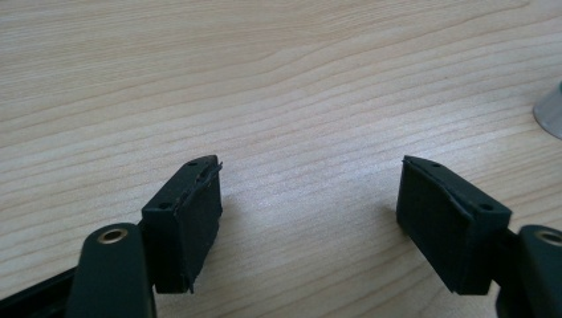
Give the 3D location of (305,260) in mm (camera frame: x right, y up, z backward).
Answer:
(8, -35, -99)

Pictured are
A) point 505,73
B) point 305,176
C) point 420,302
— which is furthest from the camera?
point 505,73

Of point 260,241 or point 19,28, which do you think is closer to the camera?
point 260,241

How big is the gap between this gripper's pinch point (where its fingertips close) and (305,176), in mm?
1

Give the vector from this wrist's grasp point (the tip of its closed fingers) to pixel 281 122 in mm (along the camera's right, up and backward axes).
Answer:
(-9, 24, -15)

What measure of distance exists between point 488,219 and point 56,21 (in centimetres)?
22.2

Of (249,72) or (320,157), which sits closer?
(320,157)

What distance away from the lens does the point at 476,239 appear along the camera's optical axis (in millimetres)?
62

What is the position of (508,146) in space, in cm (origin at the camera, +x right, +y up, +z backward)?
(9.6, 0.5, -12.1)

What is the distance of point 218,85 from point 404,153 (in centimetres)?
9.1

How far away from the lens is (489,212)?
60 mm

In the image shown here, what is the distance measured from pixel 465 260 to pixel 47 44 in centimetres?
20.9

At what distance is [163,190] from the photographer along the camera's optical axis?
7.2cm

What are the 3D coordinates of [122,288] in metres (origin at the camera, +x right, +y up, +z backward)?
(-0.027, -0.022, -0.049)

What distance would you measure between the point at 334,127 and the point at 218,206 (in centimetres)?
6.2

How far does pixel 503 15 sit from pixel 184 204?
20.3cm

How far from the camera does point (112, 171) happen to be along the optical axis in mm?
116

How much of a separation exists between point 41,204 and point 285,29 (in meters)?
0.139

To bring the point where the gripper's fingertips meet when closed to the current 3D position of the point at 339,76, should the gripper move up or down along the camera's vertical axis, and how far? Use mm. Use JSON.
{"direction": "up", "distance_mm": 48}

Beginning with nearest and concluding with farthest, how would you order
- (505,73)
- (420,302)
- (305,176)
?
(420,302) → (305,176) → (505,73)

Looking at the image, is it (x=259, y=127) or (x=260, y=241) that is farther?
(x=259, y=127)

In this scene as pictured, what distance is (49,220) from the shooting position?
0.106m

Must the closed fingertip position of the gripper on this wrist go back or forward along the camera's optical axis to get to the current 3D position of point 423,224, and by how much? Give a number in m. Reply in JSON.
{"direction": "back", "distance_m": 0.035}

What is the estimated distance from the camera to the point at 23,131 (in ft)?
0.414

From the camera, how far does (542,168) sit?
0.380 ft

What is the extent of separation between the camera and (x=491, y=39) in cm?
15.5

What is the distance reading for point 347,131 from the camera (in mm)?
125
